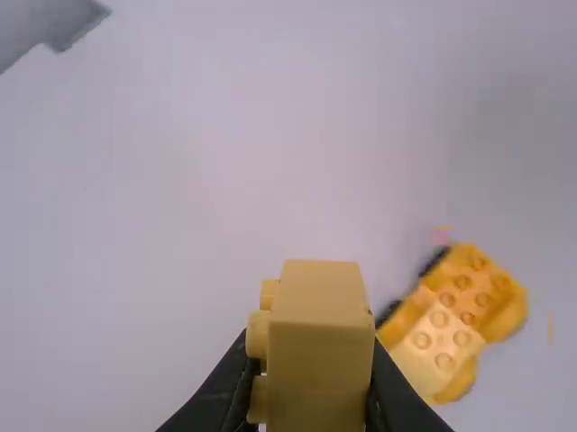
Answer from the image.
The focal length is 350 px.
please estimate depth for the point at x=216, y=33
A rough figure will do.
about 32 centimeters
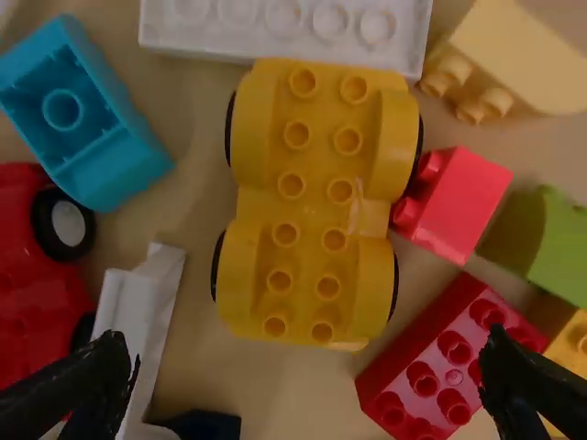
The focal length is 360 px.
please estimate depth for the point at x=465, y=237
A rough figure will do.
about 11 centimeters
